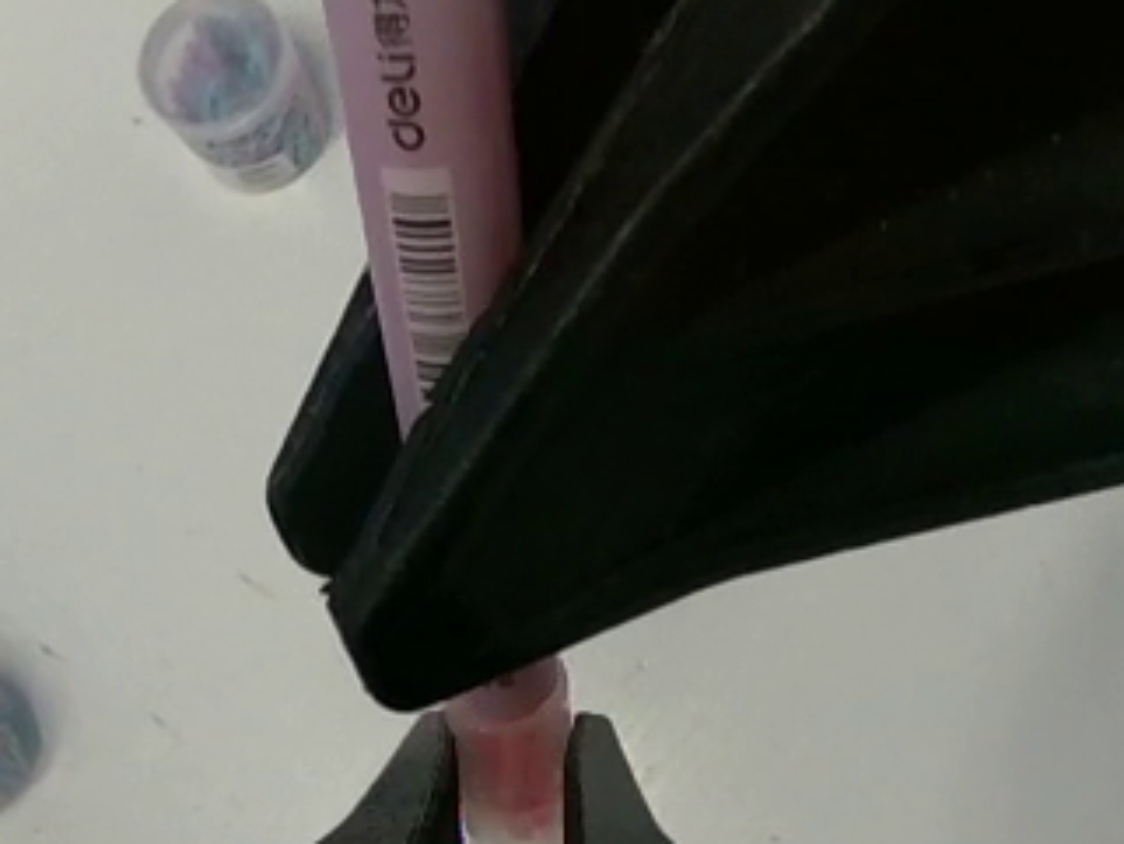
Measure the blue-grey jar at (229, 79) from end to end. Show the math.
Real size ~ 7.7 cm
Edges: (164, 14), (313, 162)
Size in the image = sqrt((313 - 164)**2 + (162 - 14)**2) = 210 px
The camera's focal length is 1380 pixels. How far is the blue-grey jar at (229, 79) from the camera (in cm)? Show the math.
Distance = focal length * real size / size in the image = 1380 * 7.7 / 210 = 50.6 cm
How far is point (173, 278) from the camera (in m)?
0.56
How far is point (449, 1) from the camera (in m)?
0.09
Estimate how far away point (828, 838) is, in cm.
47.9
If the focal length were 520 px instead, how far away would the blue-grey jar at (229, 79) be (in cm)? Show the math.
Distance = focal length * real size / size in the image = 520 * 7.7 / 210 = 19.1 cm
